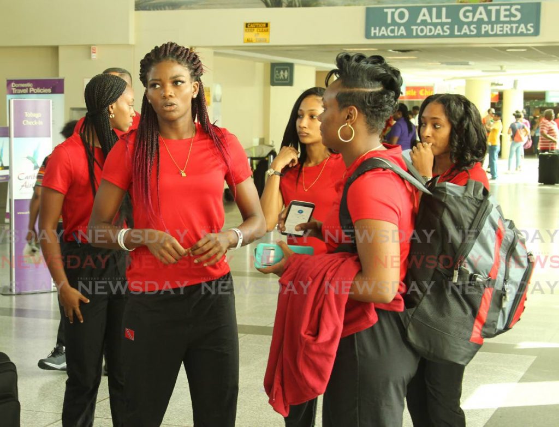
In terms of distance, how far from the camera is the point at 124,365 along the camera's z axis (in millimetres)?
2426

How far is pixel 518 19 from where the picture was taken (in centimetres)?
1038

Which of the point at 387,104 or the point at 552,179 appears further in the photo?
the point at 552,179

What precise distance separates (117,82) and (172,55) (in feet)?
2.90

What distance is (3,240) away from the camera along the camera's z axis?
958cm

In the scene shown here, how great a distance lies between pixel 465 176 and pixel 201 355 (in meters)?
1.28

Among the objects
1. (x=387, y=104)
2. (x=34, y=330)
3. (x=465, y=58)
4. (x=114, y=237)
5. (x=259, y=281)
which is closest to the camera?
(x=387, y=104)

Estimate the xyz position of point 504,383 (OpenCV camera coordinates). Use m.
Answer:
(1.35, 1.02, 4.34)

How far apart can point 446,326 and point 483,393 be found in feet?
7.62

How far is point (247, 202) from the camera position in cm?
258

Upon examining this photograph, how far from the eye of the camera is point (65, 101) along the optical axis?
12.5 m

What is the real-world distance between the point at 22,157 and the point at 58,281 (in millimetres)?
4300

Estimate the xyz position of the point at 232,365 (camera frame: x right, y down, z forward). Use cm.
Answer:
(-16, 51, 243)

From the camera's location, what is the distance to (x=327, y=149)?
3336 mm

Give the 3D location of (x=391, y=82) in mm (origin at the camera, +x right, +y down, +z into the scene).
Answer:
(317, -373, 2047)

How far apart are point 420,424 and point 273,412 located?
1.19 meters

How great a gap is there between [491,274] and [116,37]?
10.9 meters

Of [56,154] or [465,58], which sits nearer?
[56,154]

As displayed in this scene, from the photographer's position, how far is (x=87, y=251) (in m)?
3.12

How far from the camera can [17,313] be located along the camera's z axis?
592 cm

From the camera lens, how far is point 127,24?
39.3 feet

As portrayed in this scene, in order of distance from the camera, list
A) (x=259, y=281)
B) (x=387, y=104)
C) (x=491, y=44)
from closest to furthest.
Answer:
(x=387, y=104) → (x=259, y=281) → (x=491, y=44)

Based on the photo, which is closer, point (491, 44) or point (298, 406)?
point (298, 406)
